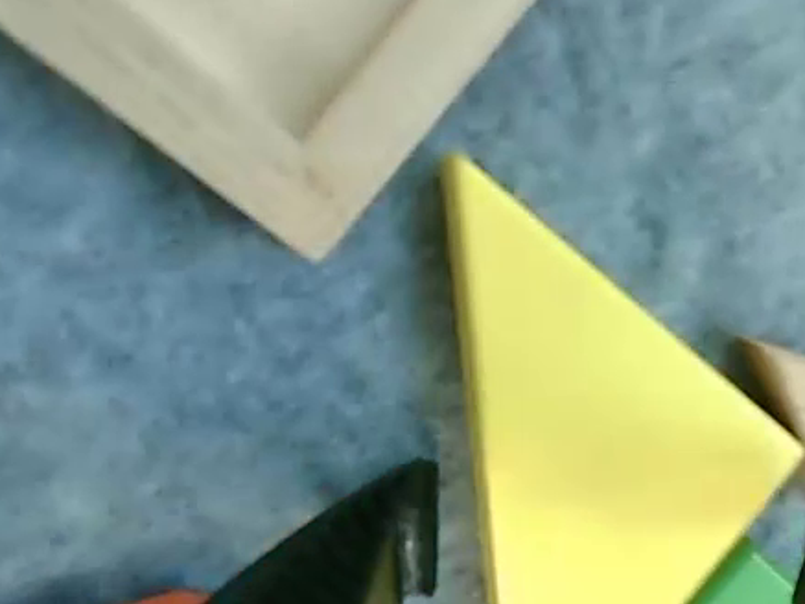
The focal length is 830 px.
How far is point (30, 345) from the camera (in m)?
0.10
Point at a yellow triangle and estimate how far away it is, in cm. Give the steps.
Pixel: (627, 464)
Edges: (475, 468), (785, 434)
Apparent span = sqrt((785 - 475)^2 + (468 - 434)^2) = 312 px
Actual span: about 4.6 cm
Distance = focal length * actual span / apparent span = 830 * 4.6 / 312 = 12.2 cm
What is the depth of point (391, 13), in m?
0.10
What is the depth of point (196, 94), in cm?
8.8
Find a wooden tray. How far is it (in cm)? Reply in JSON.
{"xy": [282, 35], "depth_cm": 9.5}
